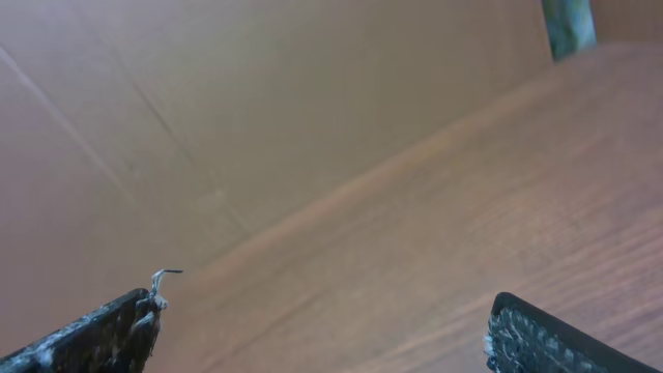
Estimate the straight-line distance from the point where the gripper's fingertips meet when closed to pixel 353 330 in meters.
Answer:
0.278

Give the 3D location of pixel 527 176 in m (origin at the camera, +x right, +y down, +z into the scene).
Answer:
(0.239, -0.009, 0.400)

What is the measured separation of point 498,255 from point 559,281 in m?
0.059

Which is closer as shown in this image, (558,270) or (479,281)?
(558,270)

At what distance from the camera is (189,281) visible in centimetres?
65.1

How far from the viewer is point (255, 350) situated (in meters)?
0.397

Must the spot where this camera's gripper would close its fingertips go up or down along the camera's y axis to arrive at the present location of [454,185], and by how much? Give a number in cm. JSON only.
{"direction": "up", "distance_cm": 3.3}

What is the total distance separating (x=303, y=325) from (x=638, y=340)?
296mm

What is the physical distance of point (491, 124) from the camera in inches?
21.40

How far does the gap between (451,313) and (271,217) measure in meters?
0.423

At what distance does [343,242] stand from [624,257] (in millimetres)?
309

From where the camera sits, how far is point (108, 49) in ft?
1.734

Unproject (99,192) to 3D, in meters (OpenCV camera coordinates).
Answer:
(-0.415, 0.014, 0.605)

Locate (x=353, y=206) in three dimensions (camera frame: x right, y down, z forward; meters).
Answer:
(0.042, 0.037, 0.559)

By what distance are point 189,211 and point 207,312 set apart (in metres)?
0.203

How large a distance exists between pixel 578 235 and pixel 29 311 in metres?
0.932

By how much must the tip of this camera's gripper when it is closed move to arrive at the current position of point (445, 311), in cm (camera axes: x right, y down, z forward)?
(10.9, 8.2, 21.5)

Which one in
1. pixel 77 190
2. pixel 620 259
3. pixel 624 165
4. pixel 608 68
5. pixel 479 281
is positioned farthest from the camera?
pixel 77 190

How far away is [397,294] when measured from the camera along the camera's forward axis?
0.356m

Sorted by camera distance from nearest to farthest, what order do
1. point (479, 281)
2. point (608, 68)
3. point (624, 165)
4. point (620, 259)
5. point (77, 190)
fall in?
point (620, 259) < point (479, 281) < point (624, 165) < point (608, 68) < point (77, 190)

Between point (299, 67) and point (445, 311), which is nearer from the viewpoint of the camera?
point (445, 311)

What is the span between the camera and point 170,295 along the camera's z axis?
0.638 metres

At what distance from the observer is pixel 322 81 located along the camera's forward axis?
0.583 metres

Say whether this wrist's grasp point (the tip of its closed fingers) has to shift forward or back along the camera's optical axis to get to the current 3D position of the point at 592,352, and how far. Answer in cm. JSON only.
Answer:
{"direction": "back", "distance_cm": 3.2}

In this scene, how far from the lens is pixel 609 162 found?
0.353 meters

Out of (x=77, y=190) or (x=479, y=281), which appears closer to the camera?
(x=479, y=281)

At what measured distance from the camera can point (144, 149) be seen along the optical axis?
1.930ft
